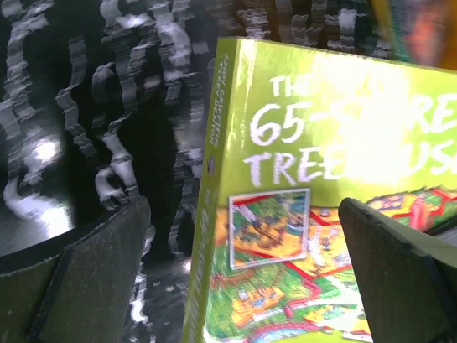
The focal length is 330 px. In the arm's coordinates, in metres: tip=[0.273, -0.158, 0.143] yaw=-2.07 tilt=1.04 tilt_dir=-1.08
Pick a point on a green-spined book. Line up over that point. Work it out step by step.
Green-spined book: pixel (314, 128)
Spot straight below the gripper: (247, 201)
Gap right in the image ≈ 0.010 m
Gap up in the image ≈ 0.034 m
Image right, in the arm's axes = (cos(yaw), sin(yaw)) = (cos(-2.07), sin(-2.07)) = (-0.479, -0.878)
Image up, in the arm's axes = (-sin(yaw), cos(yaw)) = (0.878, -0.479)
Move = gap right · image right + gap up · image up = 0.010 · (-0.479, -0.878) + 0.034 · (0.878, -0.479) = (0.025, -0.025) m
Target = tip + move = (0.273, -0.158) + (0.025, -0.025) = (0.298, -0.183) m
Distance to move = √(0.025² + (-0.025)²) = 0.035 m
Lined up before the move (within 0.02 m)? 0.035 ≥ 0.02, so no
